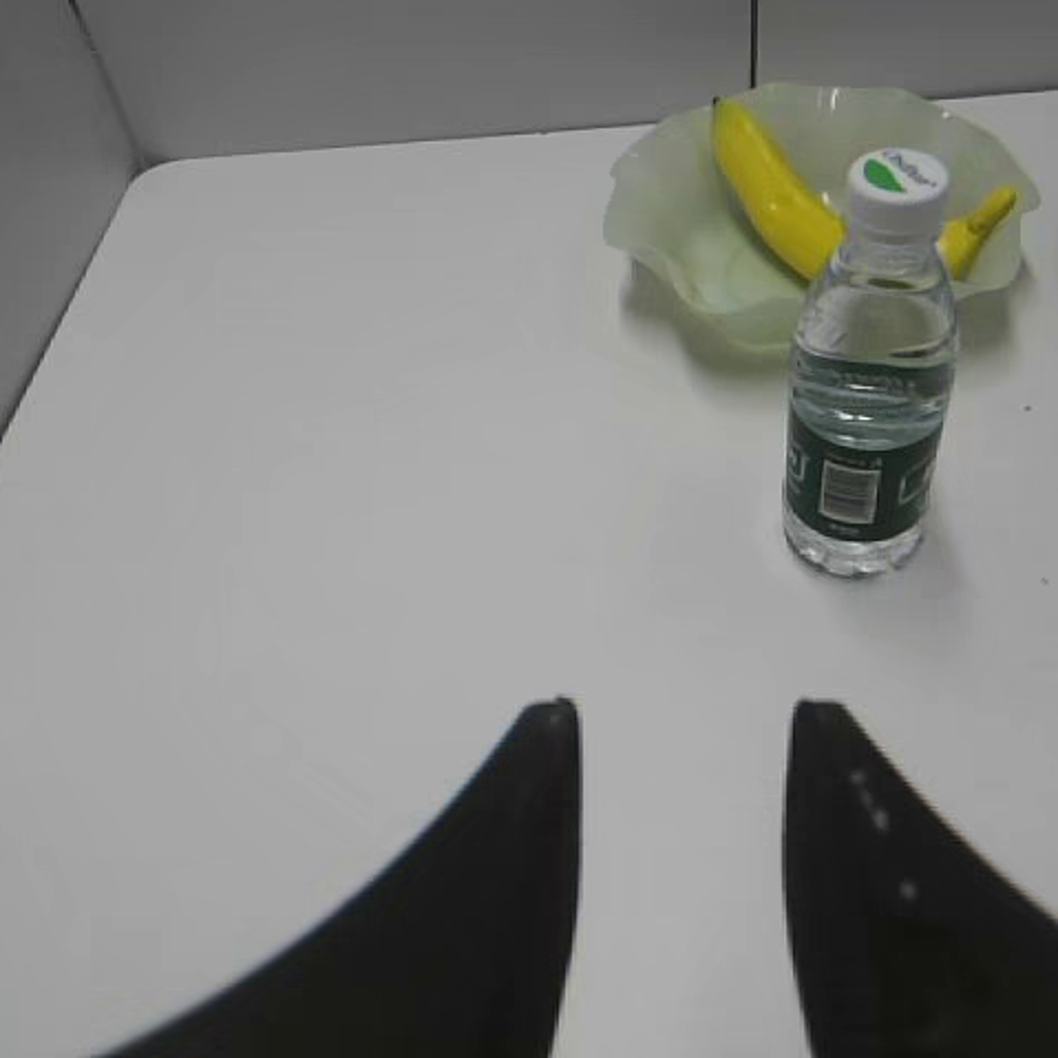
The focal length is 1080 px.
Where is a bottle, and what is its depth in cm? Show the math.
Pixel: (873, 341)
Opposite edges: (794, 349), (953, 375)
Size in the image = √((953 − 794)² + (375 − 349)²) = 161 px
Actual size ≈ 5.5 cm
Depth = focal length × actual size / size in the image = 1080 × 5.5 / 161 = 36.9 cm
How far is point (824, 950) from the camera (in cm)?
9.8
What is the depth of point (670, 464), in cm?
49.3
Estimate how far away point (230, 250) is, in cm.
62.9
